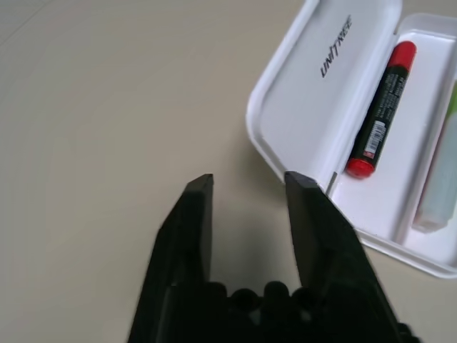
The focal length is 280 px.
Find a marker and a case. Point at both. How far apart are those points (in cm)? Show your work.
Marker: pixel (370, 139), depth ≈ 18.7 cm
Case: pixel (311, 96), depth ≈ 16.6 cm
Offset across the image ≈ 5.1 cm
Depth offset = 18.7 - 16.6 = 2.1 cm
Distance = sqrt(offset across the image^2 + depth offset^2) = sqrt(5.1^2 + 2.1^2) = 5.5 cm
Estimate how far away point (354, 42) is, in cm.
19.6
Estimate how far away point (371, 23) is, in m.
0.21
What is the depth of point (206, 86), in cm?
24.7
